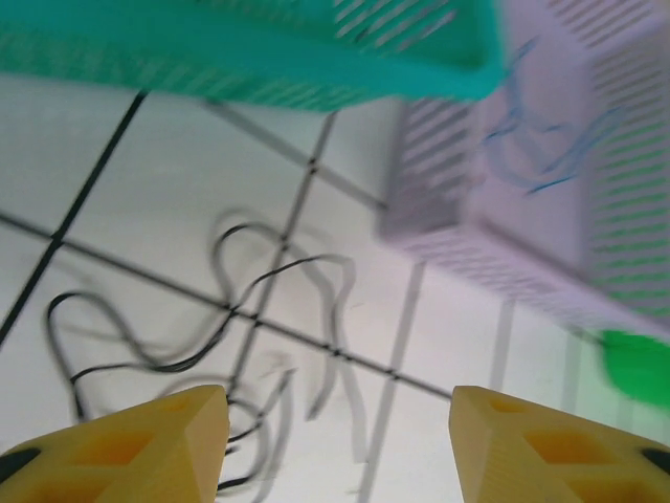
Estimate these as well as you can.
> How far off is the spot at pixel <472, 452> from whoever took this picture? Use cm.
Roughly 8.1 cm.
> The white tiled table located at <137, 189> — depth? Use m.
Its depth is about 0.201 m.
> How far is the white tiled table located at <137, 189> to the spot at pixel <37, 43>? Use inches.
Somewhere around 2.9 in.
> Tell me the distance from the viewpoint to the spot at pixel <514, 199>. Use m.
Roughly 0.359 m.
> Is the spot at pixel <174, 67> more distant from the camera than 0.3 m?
no
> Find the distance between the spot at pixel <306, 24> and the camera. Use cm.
It's about 26.2 cm away.
